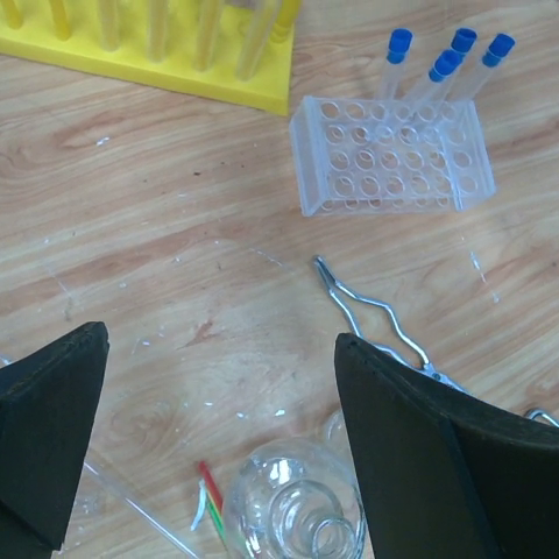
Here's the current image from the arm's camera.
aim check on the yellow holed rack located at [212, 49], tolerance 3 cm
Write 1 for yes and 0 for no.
1
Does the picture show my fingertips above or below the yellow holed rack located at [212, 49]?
below
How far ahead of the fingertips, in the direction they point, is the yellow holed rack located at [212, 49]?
238 mm
